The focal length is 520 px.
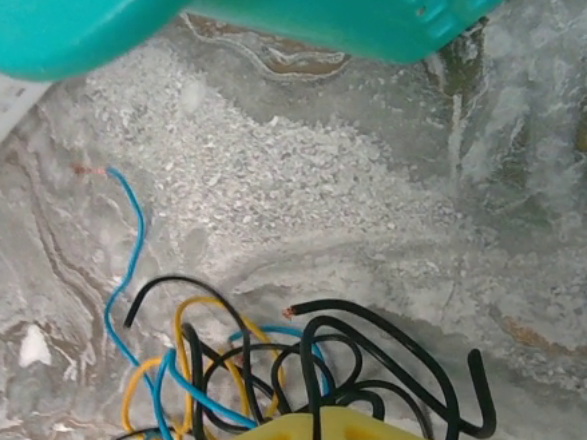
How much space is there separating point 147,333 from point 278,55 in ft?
0.352

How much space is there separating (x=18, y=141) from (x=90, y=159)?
0.056m

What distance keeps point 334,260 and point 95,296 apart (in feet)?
0.348

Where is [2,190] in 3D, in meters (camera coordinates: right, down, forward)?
(-0.138, -0.014, 0.251)

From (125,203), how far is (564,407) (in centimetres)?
16.3

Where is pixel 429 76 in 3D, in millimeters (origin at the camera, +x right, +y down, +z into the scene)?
(38, -40, 144)

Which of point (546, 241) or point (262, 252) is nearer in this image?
point (546, 241)

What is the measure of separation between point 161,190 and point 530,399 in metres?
0.139

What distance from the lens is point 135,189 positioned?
7.96 inches

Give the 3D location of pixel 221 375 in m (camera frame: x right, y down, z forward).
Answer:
(-0.023, 0.050, 0.168)

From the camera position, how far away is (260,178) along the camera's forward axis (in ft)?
0.561

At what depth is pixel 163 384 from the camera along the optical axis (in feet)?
0.593

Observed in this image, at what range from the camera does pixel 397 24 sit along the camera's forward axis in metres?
0.112

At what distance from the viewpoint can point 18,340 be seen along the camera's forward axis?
0.751 feet

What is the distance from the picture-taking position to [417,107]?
0.145m

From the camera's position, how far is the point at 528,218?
4.94 inches

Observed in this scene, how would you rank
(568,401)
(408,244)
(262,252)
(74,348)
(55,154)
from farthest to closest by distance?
(55,154), (74,348), (262,252), (408,244), (568,401)

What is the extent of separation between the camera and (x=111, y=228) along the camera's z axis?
20.6 cm

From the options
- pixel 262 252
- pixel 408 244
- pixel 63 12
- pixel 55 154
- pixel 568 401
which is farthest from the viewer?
pixel 55 154

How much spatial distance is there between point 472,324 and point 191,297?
0.094 meters

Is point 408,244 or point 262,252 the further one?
point 262,252

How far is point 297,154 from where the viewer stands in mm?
165

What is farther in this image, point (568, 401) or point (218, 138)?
point (218, 138)
